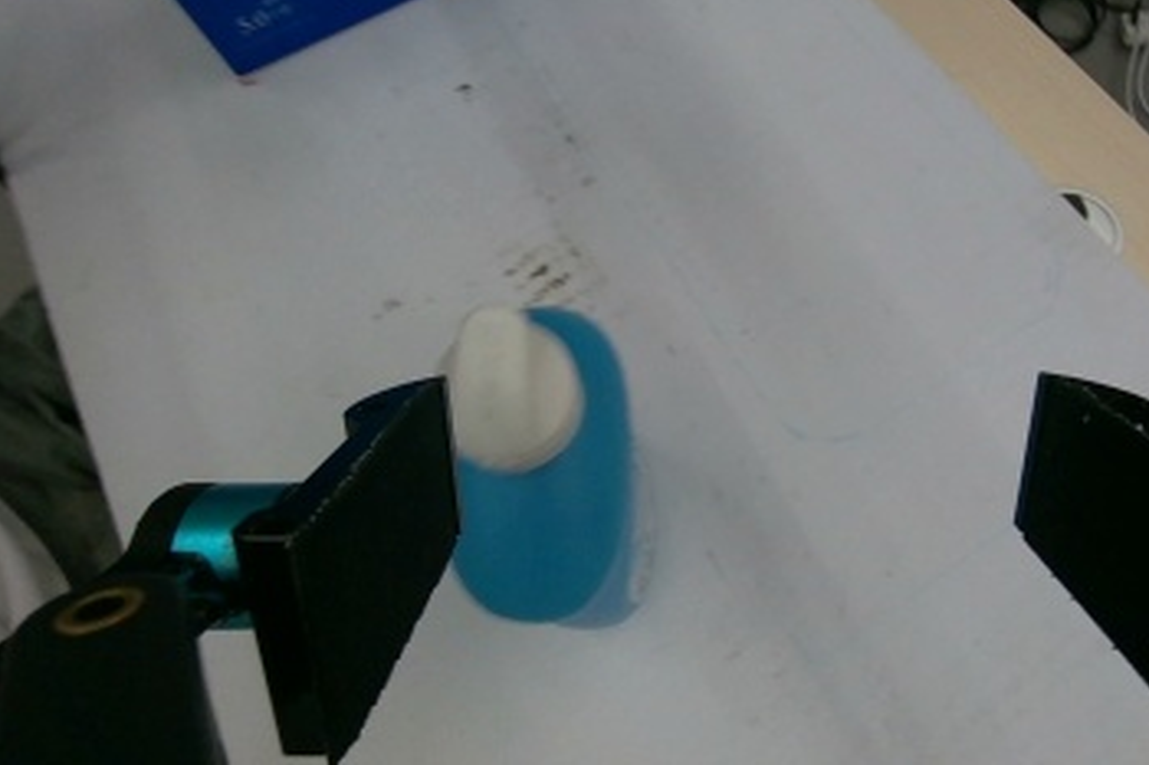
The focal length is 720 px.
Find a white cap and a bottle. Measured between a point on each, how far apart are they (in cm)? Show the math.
White cap: pixel (510, 369), depth ~ 15.2 cm
Bottle: pixel (549, 566), depth ~ 17.8 cm
Difference in the image plane ~ 4.9 cm
Depth difference = 17.8 - 15.2 = 2.6 cm
Total distance = sqrt(difference in the image plane**2 + depth difference**2) = sqrt(4.9**2 + 2.6**2) = 5.5 cm
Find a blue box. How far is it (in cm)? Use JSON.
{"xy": [264, 18], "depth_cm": 41.1}
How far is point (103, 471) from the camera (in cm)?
35.4
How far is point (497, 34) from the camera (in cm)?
44.1
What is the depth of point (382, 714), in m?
0.312
